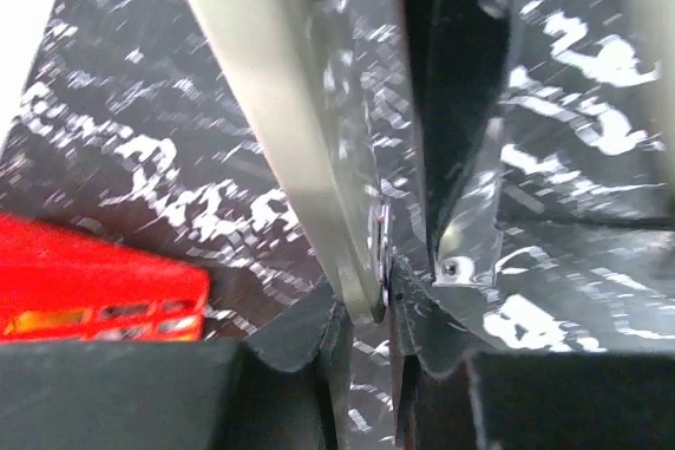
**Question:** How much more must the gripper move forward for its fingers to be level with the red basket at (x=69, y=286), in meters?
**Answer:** 0.040 meters.

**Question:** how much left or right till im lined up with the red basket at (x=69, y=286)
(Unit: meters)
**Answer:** Close to 0.159 meters left.

